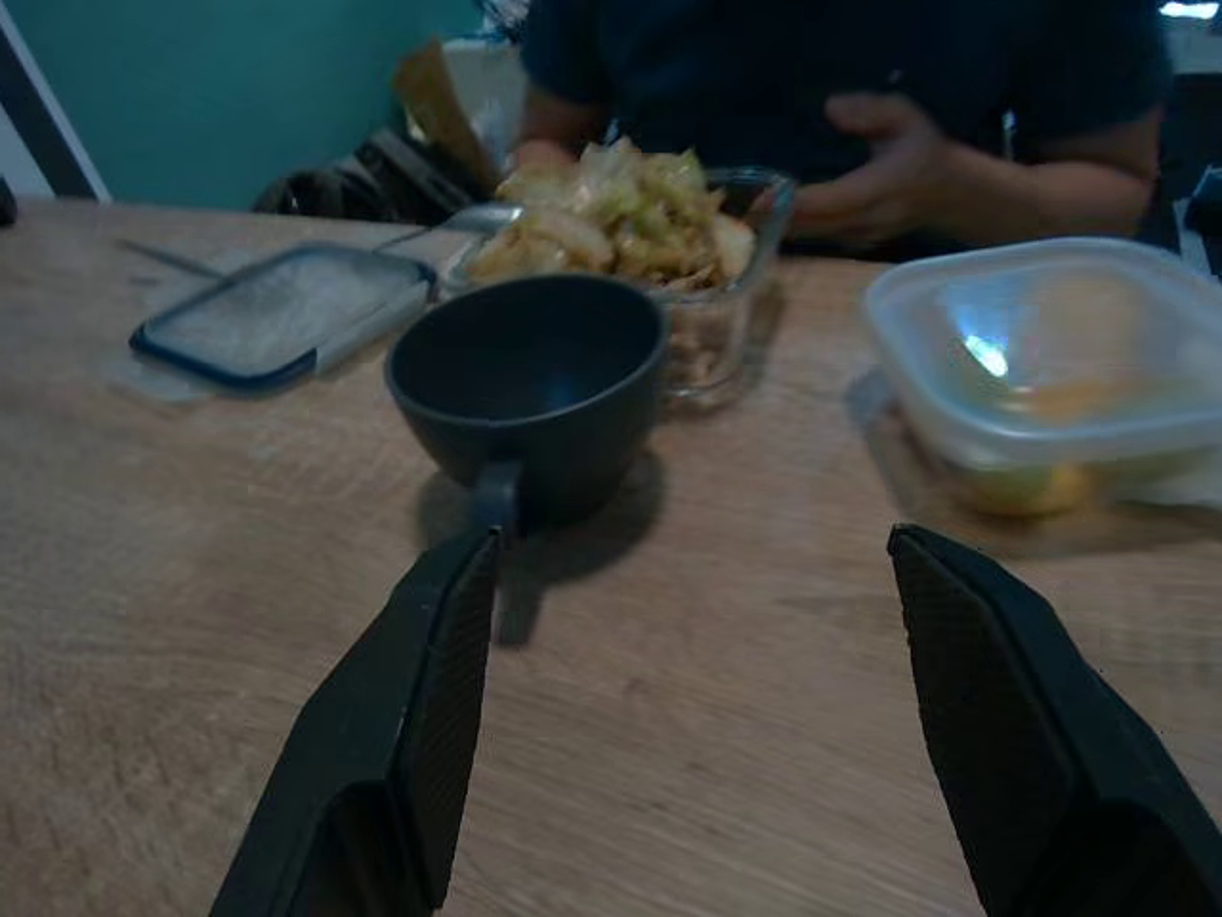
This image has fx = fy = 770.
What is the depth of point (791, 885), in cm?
17.0
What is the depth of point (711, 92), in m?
0.546
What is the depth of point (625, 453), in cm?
26.3
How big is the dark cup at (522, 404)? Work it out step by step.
Actual size ≈ 9.3 cm
Edges: (436, 462), (662, 311)
Size in pixels = √((662 − 436)² + (462 − 311)²) = 272 px
